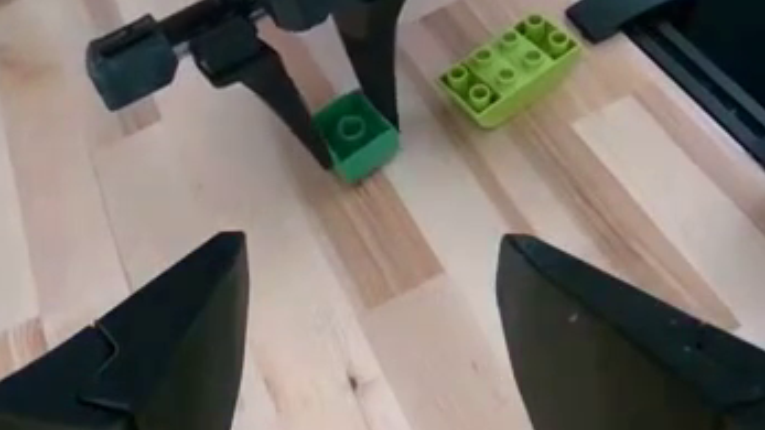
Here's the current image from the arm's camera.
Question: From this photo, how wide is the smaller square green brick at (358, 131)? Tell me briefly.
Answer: The real-world width of the smaller square green brick at (358, 131) is close to 0.031 meters.

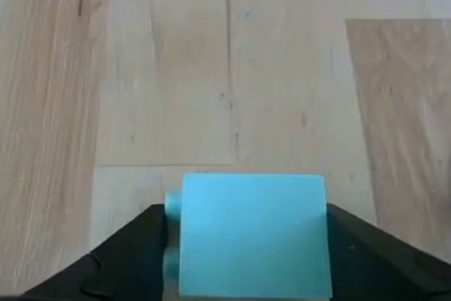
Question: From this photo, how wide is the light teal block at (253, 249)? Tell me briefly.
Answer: The real-world width of the light teal block at (253, 249) is close to 0.037 meters.

